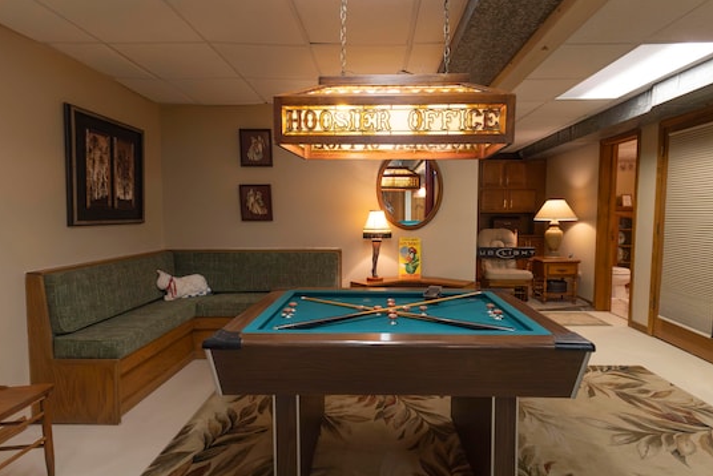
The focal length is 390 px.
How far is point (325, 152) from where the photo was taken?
2.42 metres

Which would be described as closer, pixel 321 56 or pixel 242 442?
pixel 242 442

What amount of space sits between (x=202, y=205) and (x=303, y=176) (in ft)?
3.85

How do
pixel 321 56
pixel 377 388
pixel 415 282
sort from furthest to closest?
1. pixel 415 282
2. pixel 321 56
3. pixel 377 388

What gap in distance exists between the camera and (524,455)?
7.18 ft

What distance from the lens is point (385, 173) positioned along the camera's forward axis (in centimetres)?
431

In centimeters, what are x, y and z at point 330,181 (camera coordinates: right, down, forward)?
(-28, -63, 437)

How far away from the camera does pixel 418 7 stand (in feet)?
7.28

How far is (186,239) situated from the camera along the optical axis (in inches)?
176

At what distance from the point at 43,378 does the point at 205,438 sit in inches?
47.5

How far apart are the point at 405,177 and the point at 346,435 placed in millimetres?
2776

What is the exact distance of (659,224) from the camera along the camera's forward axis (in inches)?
160

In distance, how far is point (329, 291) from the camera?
2.73 m

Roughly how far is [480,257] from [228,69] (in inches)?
160

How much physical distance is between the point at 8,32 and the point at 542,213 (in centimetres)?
615

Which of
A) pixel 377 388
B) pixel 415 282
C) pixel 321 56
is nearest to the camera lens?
pixel 377 388

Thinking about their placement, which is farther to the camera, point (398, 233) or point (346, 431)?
point (398, 233)

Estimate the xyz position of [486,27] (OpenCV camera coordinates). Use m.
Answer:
(0.74, -1.20, 2.19)

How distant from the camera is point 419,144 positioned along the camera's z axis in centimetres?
188

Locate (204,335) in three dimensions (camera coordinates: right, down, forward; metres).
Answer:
(-1.44, 0.93, 3.77)

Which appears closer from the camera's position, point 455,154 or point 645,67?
point 455,154

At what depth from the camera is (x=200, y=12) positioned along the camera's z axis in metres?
2.33

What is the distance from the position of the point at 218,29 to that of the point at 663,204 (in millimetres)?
4529
